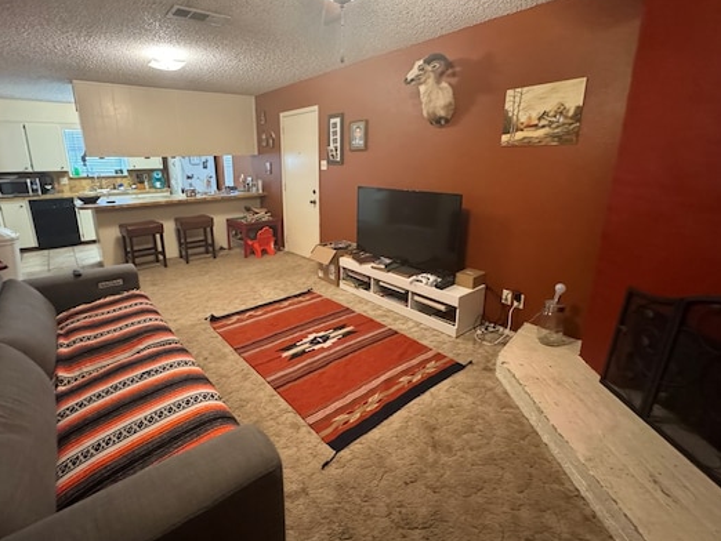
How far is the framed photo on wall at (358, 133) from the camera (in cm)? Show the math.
Edge pixels: (358, 120), (358, 151)
True size ~ 33.8 cm
Size in pixels = 151 - 120 = 31 px
Focal length ~ 350 px
Distance = focal length * true size / size in pixels = 350 * 33.8 / 31 = 381.6 cm
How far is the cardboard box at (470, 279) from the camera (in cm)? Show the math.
Edge pixels: (455, 278), (485, 278)
True size ~ 24.2 cm
Size in pixels = 485 - 455 = 30 px
Distance = focal length * true size / size in pixels = 350 * 24.2 / 30 = 282.3 cm
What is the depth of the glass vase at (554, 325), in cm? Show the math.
Edge pixels: (550, 299), (554, 346)
True size ~ 31.4 cm
Size in pixels = sqrt((554 - 550)**2 + (346 - 299)**2) = 47 px
Distance = focal length * true size / size in pixels = 350 * 31.4 / 47 = 233.8 cm
